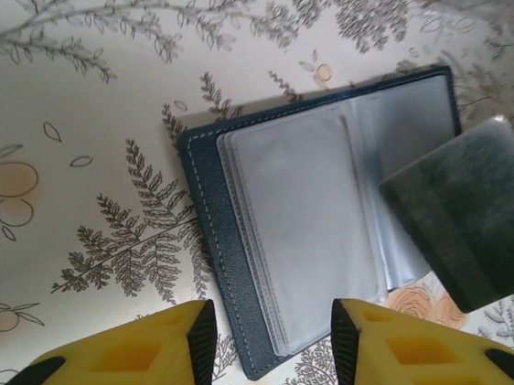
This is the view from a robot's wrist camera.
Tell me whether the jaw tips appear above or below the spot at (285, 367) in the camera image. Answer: above
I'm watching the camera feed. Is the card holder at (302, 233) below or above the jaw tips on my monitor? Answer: above
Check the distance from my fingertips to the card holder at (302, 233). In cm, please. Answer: 6.5
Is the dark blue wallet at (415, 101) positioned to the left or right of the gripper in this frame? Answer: right
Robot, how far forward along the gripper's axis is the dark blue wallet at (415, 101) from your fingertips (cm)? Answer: 10.9
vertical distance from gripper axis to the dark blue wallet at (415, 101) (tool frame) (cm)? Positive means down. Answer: -3.1
